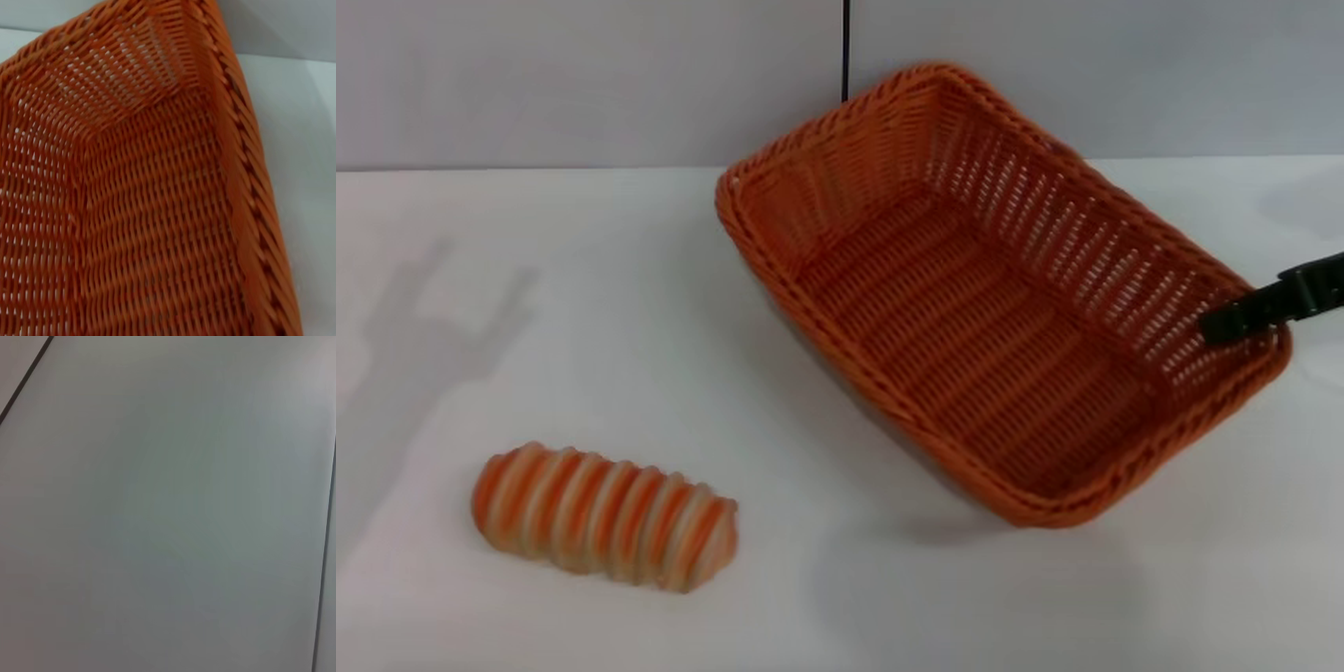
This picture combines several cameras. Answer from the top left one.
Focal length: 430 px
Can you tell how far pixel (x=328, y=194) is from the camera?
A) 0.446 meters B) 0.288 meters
B
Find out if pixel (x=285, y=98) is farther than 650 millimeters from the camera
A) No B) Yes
A
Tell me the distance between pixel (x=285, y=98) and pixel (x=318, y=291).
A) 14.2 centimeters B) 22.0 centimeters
A
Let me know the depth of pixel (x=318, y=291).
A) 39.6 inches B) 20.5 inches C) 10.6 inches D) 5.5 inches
C
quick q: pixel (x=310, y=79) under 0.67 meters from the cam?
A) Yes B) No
A
